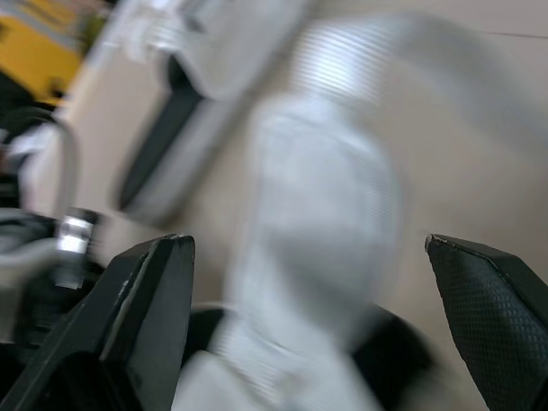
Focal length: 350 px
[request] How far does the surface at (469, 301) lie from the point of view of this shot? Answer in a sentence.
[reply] The estimated depth of the surface at (469, 301) from the camera is 78mm.
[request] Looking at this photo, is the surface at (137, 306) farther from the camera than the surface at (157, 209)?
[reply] no
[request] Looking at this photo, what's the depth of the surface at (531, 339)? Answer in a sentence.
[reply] The camera depth at the surface at (531, 339) is 60mm.
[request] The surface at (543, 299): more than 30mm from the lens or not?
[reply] yes
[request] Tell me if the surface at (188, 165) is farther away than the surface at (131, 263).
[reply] yes
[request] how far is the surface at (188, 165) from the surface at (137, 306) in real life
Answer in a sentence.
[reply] The vector from the surface at (137, 306) to the surface at (188, 165) has a length of 210mm.
